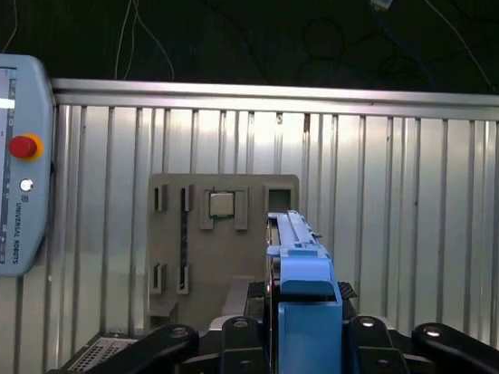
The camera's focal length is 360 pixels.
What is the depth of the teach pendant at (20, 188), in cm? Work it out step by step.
Real span ≈ 29.4 cm
Edges: (20, 55), (20, 275)
Span in the image = 275 − 55 = 220 px
Depth = focal length × real span / span in the image = 360 × 29.4 / 220 = 48.1 cm
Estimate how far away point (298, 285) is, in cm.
11.9
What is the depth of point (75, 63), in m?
1.351
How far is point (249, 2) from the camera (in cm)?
135.3
